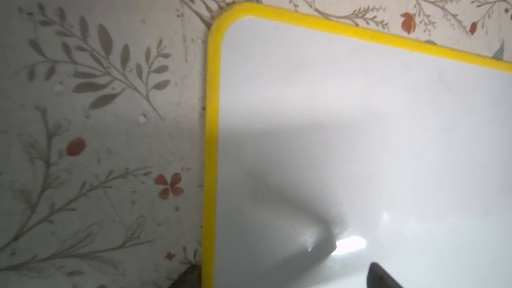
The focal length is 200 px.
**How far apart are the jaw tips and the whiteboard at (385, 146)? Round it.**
roughly 9 centimetres

